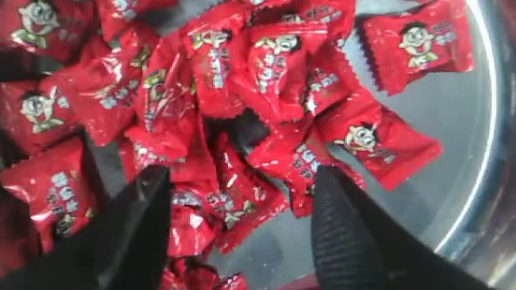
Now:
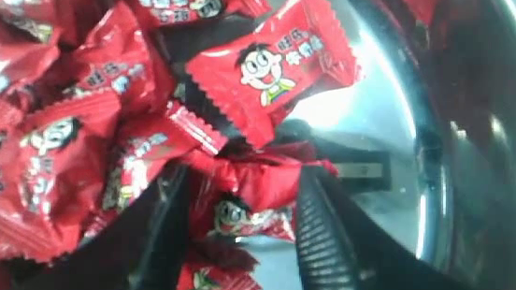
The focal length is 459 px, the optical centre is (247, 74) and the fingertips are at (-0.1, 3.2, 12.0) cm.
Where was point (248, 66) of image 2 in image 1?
[408, 36]
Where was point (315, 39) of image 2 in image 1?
[454, 32]
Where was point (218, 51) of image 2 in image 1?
[391, 18]
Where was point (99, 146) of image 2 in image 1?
[307, 59]
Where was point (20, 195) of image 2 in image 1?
[253, 78]
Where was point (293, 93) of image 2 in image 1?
[431, 64]
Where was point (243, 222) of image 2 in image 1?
[367, 148]
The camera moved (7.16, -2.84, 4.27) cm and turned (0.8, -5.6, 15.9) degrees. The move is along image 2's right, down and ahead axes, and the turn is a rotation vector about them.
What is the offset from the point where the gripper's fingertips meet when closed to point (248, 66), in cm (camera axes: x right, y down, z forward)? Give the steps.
Same point in image 1: (408, 36)
Lens distortion: small
Without the rotation = (408, 36) rotated by (-0.8, 5.6, -15.9) degrees = (443, -10)
Parallax in x = 443 - 248 = 195 px
Pixels from centre = 443 - 247 = 196 px
Depth = (focal length * move right - pixels from centre * move ahead) / parallax = (459 * 7.16 - 196 * 4.27) / 195 = (3286.44 - 836.92) / 195 = 2449.52 / 195 = 12.6 cm
Right of the camera = (x - centre x) * depth / focal length = (248 - 247) * 12.6 / 459 = 0.0 cm
Down from the camera = (y - centre y) * depth / focal length = (66 - 74) * 12.6 / 459 = -0.2 cm
From the fingertips = (right, down, depth) - fingertips = (0.0, -0.2, 12.6) - (-0.1, 3.2, 12.0) = (0.1, -3.4, 0.6) cm
Is that point where the fingertips would close? no
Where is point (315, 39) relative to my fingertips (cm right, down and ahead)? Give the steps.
Same point in image 1: (454, 32)
Lens distortion: small
Without the rotation = (454, 32) rotated by (-0.8, 5.6, -15.9) degrees = (490, -28)
Parallax in x = 490 - 315 = 175 px
Pixels from centre = 490 - 247 = 243 px
Depth = (focal length * move right - pixels from centre * move ahead) / parallax = (459 * 7.16 - 243 * 4.27) / 175 = (3286.44 - 1037.61) / 175 = 2248.83 / 175 = 12.9 cm
Right of the camera = (x - centre x) * depth / focal length = (315 - 247) * 12.9 / 459 = 1.9 cm
Down from the camera = (y - centre y) * depth / focal length = (39 - 74) * 12.9 / 459 = -1.0 cm
From the fingertips = (right, down, depth) - fingertips = (1.9, -1.0, 12.9) - (-0.1, 3.2, 12.0) = (2.0, -4.2, 0.9) cm
Is that point where the fingertips would close? no
